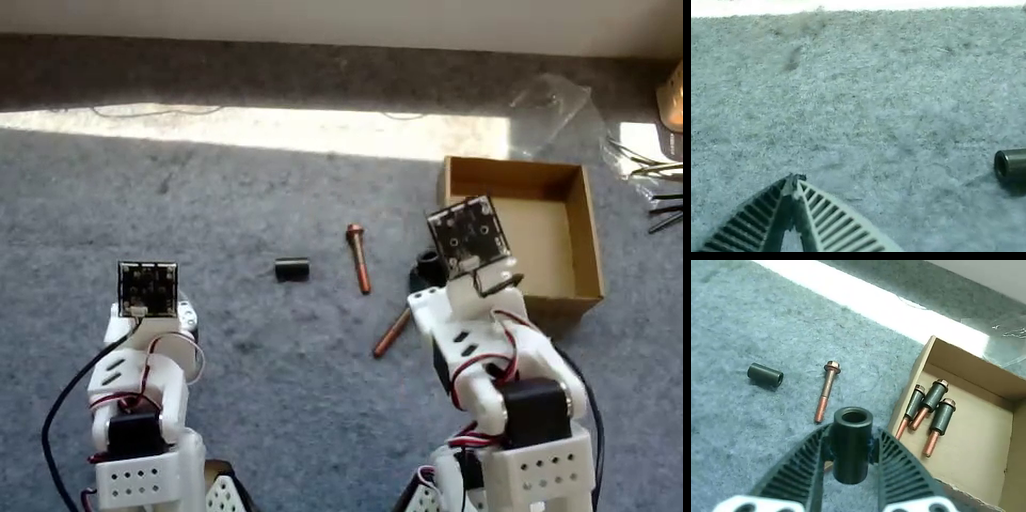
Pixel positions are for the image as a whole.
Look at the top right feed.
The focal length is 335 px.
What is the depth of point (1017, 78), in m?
0.227
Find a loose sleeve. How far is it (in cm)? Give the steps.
Pixel: (1023, 165)
Edge pixels: (1021, 148), (1024, 185)
Apparent span = √((1024 − 1021)² + (185 − 148)²) = 37 px
Physical span ≈ 2.1 cm
Depth = focal length × physical span ÷ apparent span = 335 × 2.1 ÷ 37 = 19.0 cm
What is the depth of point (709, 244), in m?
0.092
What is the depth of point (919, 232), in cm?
18.0
